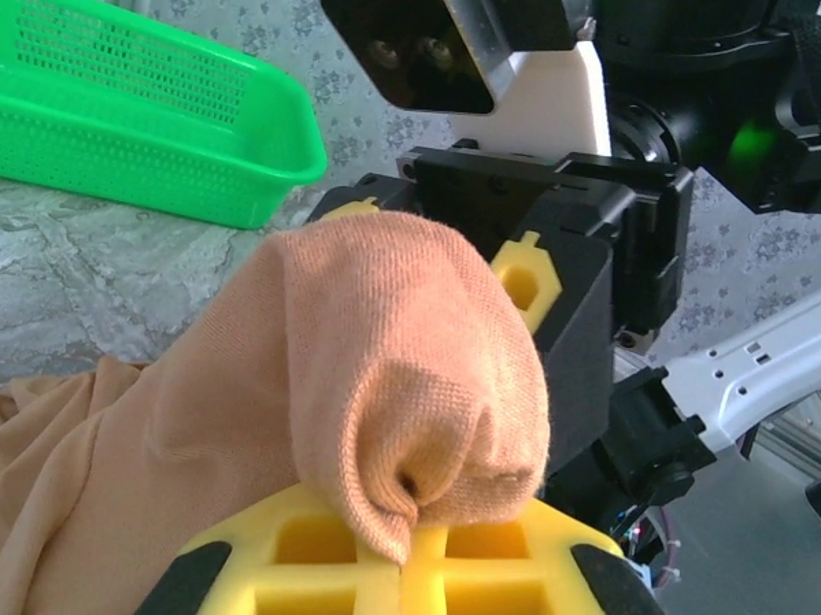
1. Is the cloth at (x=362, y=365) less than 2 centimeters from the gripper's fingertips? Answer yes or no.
no
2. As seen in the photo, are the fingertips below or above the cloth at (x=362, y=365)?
below
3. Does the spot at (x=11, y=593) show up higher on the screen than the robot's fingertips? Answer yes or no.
no
